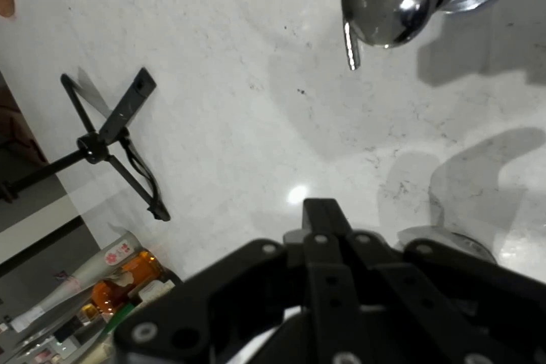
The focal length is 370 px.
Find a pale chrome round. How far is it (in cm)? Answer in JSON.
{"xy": [387, 21], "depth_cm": 14.5}
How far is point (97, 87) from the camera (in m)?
0.585
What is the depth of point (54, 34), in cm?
59.6
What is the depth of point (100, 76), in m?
0.556
